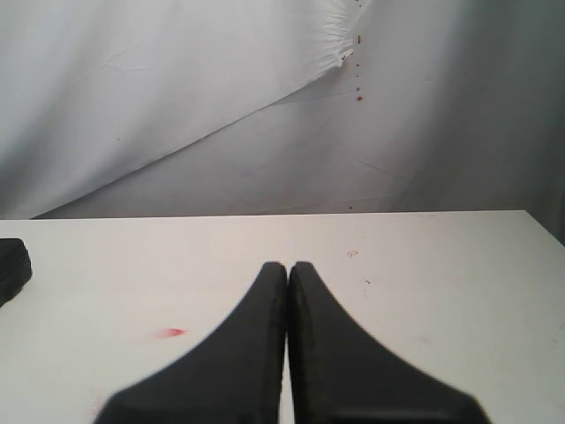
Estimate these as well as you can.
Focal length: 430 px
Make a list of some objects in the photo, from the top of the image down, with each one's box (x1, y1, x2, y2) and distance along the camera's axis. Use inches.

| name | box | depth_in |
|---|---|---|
| white fabric sheet | [0, 0, 352, 218] | 35.5 |
| white fabric sheet | [47, 0, 565, 240] | 35.7 |

